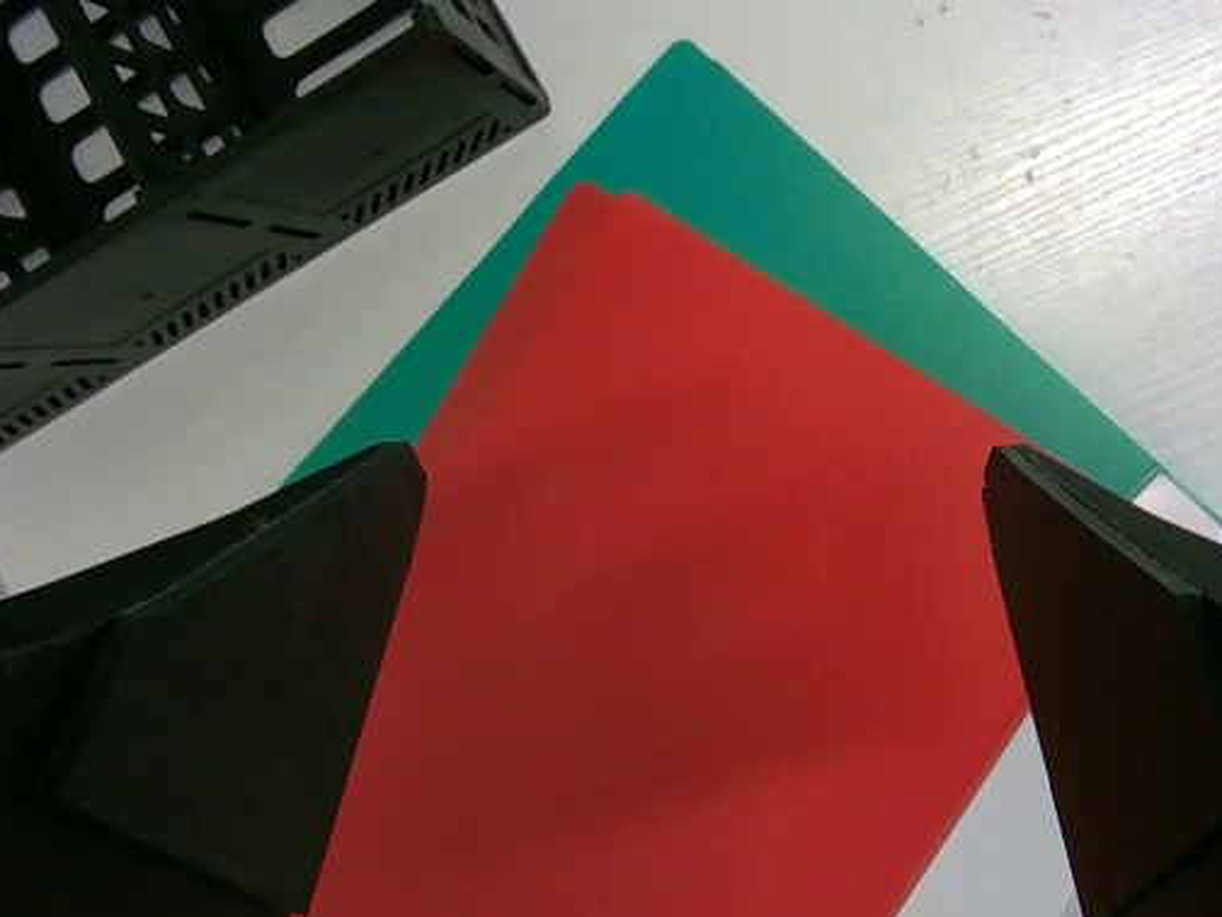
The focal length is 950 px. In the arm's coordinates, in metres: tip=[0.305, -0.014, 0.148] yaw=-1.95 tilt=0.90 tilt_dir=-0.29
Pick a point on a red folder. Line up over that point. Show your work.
Red folder: at (699, 682)
Where the gripper would land: (769, 419)
Gap right in the picture ≈ -0.021 m
Gap up in the picture ≈ -0.079 m
Picture right, in the arm's axes = (cos(yaw), sin(yaw)) = (cos(-1.95), sin(-1.95)) = (-0.370, -0.929)
Picture up, in the arm's axes = (-sin(yaw), cos(yaw)) = (0.929, -0.370)
Move = gap right × picture right + gap up × picture up = -0.021 × (-0.370, -0.929) + (-0.079) × (0.929, -0.370) = (-0.066, 0.049) m
Target = tip + move = (0.305, -0.014) + (-0.066, 0.049) = (0.239, 0.035) m
Distance to move = √((-0.066)² + 0.049²) = 0.082 m
Lined up already (within 0.02 m)? 0.082 ≥ 0.02, so no
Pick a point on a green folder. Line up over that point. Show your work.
Green folder: at (689, 141)
Where the gripper would land: (769, 419)
Gap right in the picture ≈ -0.025 m
Gap up in the picture ≈ 0.088 m
Picture right, in the arm's axes = (cos(yaw), sin(yaw)) = (cos(-1.95), sin(-1.95)) = (-0.370, -0.929)
Picture up, in the arm's axes = (-sin(yaw), cos(yaw)) = (0.929, -0.370)
Move = gap right × picture right + gap up × picture up = -0.025 × (-0.370, -0.929) + 0.088 × (0.929, -0.370) = (0.091, -0.009) m
Target = tip + move = (0.305, -0.014) + (0.091, -0.009) = (0.396, -0.023) m
Distance to move = √(0.091² + (-0.009)²) = 0.091 m
Lined up already (within 0.02 m)? 0.091 ≥ 0.02, so no
